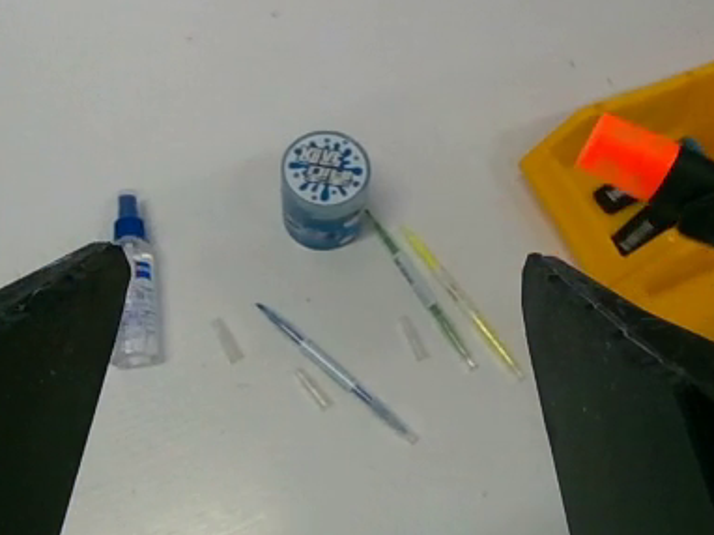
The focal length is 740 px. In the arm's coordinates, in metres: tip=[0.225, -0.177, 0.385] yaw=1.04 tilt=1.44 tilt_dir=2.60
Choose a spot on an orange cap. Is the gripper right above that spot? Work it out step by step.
Orange cap: at (634, 158)
Going straight down, the gripper lands at: (286, 519)
Error right in the picture ≈ 0.127 m
Error up in the picture ≈ 0.098 m
Picture right, in the arm's axes = (cos(yaw), sin(yaw)) = (cos(1.04), sin(1.04)) = (0.506, 0.862)
Picture up, in the arm's axes = (-sin(yaw), cos(yaw)) = (-0.862, 0.506)
Move = error right * picture right + error up * picture up = 0.127 * (0.506, 0.862) + 0.098 * (-0.862, 0.506) = (-0.020, 0.159) m
Target = tip + move = (0.225, -0.177) + (-0.020, 0.159) = (0.205, -0.018) m
Length of the move = sqrt((-0.020)^2 + 0.159^2) = 0.160 m
Lined up (within 0.02 m)? 0.160 >= 0.02, so no
